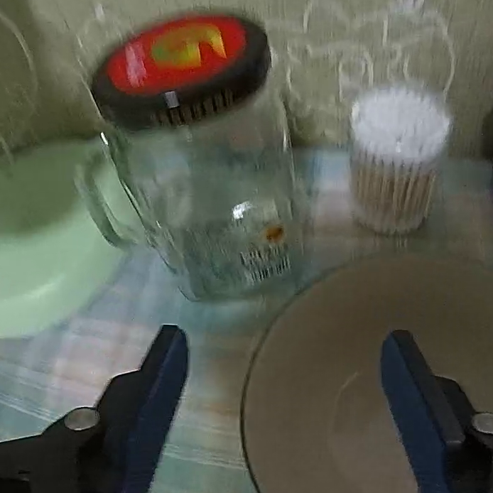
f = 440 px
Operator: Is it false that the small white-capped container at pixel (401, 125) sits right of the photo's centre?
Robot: No
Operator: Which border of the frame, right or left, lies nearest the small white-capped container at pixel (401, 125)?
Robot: Right
